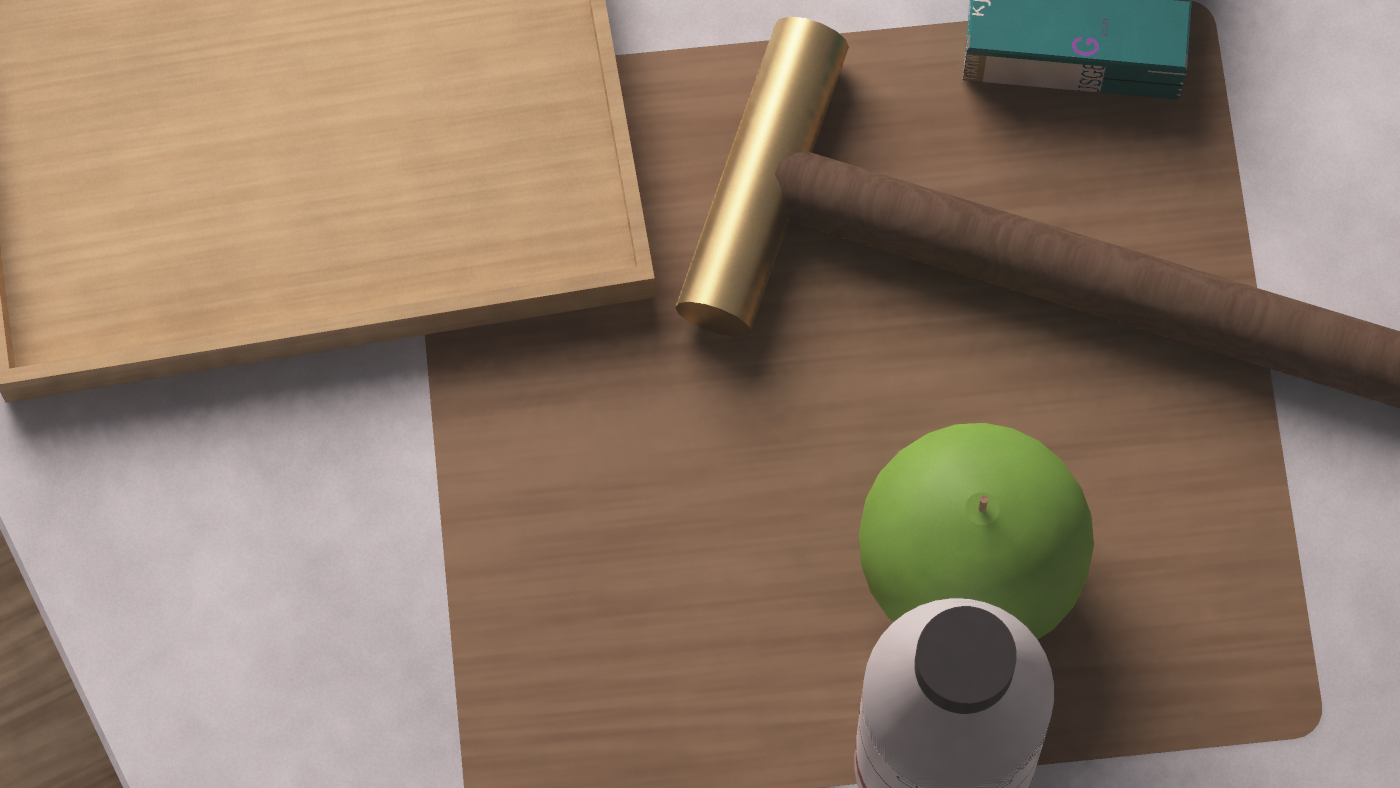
1. Is the bottle at x=953, y=700 at less than 0.6 metres from the camera?
[a] No [b] Yes
[a] No
2. Given 0.7 metres, is the hammer at x=981, y=243 nearer the camera than that?
[a] No [b] Yes
[a] No
3. Camera distance of pixel x=151, y=123?
[a] 4.0 metres [b] 0.9 metres [c] 1.4 metres [d] 2.4 metres
[c] 1.4 metres
4. Please report how much more distance separates the camera from pixel x=161, y=249 than from pixel x=943, y=698.
[a] 0.2 metres [b] 1.9 metres [c] 0.4 metres [d] 0.9 metres
[a] 0.2 metres
5. If you measured straight from pixel x=151, y=123 to pixel x=943, y=698 with a ruler, what would you get?
[a] 0.7 metres [b] 0.4 metres
[b] 0.4 metres
6. Estimate how far from the lens pixel x=676, y=306 is.
[a] 1.4 metres [b] 2.2 metres
[a] 1.4 metres
